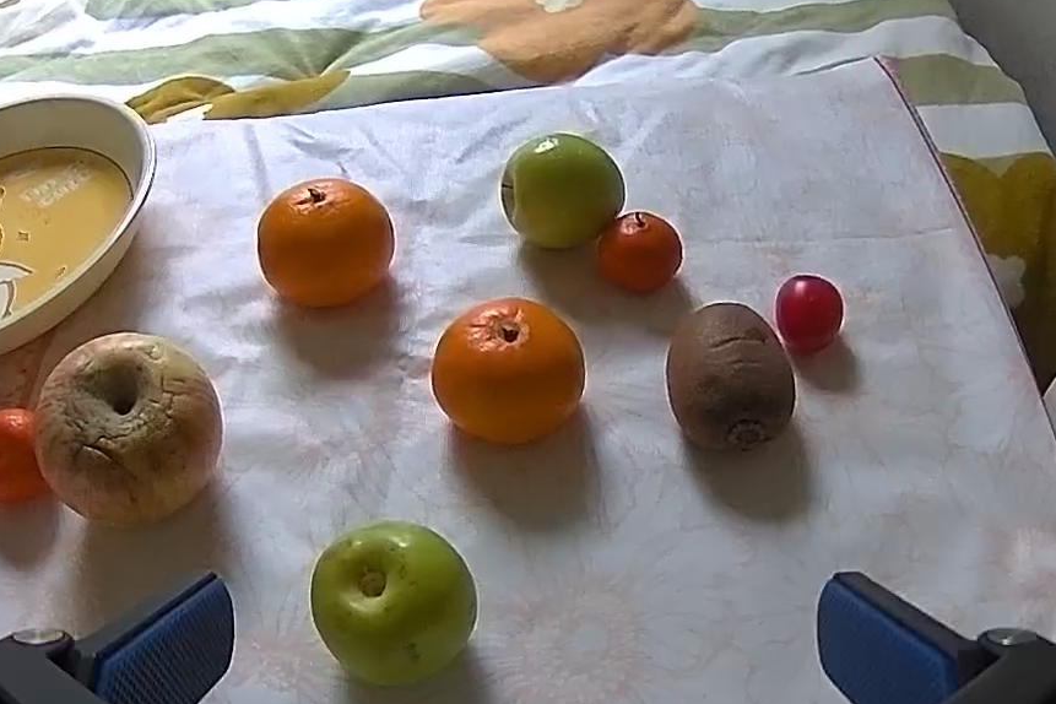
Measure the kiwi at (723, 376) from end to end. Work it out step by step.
True span ≈ 4.8 cm
Opposite edges: (668, 386), (790, 366)
Apparent span = sqrt((790 - 668)^2 + (386 - 366)^2) = 124 px
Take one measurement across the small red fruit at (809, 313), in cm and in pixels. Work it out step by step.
True span ≈ 3.3 cm
Opposite edges: (809, 275), (809, 352)
Apparent span = 352 - 275 = 77 px
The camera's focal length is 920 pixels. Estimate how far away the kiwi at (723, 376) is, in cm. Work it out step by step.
Depth = focal length * true span / apparent span = 920 * 4.8 / 124 = 35.6 cm
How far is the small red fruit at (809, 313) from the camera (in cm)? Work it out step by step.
Depth = focal length * true span / apparent span = 920 * 3.3 / 77 = 39.4 cm
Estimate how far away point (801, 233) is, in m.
0.430
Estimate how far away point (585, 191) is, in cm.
39.7
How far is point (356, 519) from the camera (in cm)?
33.5
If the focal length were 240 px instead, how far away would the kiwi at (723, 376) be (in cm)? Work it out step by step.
Depth = focal length * true span / apparent span = 240 * 4.8 / 124 = 9.3 cm
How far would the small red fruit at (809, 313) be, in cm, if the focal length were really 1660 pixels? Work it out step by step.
Depth = focal length * true span / apparent span = 1660 * 3.3 / 77 = 71.1 cm
